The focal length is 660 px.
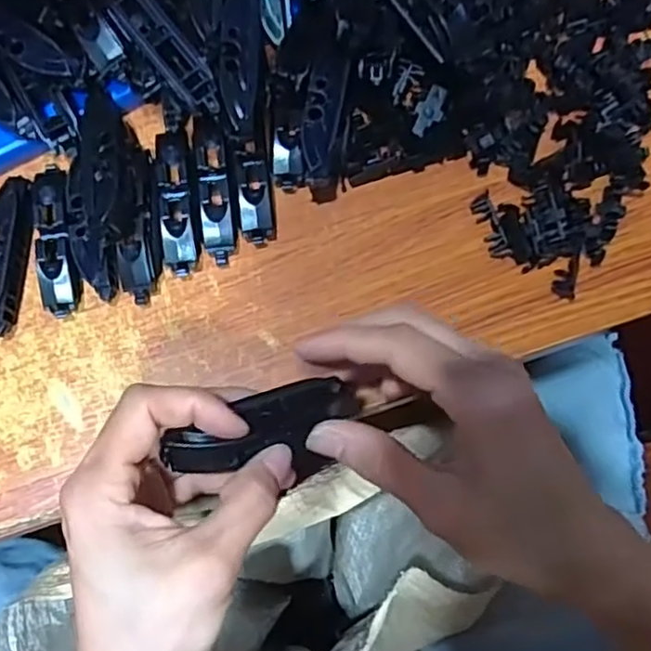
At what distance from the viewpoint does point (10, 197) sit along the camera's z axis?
32.3 cm

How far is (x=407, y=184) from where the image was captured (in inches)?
14.24

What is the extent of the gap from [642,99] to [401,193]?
132 mm

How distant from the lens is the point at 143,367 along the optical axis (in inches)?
12.71

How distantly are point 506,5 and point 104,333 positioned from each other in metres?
0.26

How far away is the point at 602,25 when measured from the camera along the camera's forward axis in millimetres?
387

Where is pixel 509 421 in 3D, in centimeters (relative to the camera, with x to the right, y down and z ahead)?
(5.9, 3.3, 22.4)

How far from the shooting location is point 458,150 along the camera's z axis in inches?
14.67

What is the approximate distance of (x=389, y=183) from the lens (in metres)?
0.36

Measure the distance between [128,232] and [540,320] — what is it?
210mm

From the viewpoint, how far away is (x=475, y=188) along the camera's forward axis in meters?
0.36

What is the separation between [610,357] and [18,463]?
46.2cm

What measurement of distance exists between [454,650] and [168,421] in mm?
321

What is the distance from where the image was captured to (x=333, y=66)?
33.8 cm

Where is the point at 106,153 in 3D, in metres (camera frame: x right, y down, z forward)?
(-0.108, -0.082, 0.317)

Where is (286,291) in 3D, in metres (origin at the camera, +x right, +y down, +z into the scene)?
(-0.022, -0.016, 0.341)

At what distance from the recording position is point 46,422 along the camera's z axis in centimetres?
31.0
